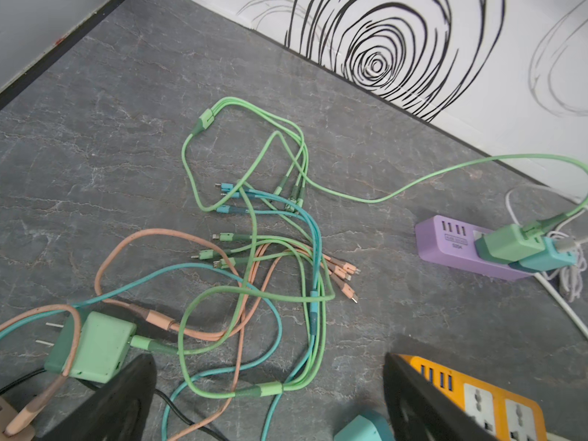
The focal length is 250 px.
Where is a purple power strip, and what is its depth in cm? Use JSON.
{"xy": [446, 237], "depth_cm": 30.7}
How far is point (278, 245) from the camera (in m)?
0.28
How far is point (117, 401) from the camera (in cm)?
7.2
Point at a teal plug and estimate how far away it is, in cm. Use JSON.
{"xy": [547, 261], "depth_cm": 28.5}
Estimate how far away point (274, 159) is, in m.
0.32
